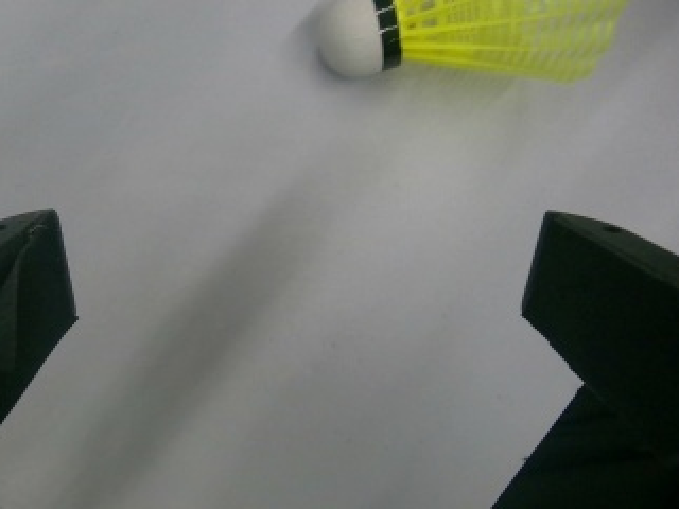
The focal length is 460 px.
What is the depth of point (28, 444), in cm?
15.5
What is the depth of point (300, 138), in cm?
16.6
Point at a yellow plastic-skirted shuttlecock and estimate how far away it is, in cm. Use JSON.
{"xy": [520, 37], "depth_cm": 13.7}
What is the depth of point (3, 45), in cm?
14.7
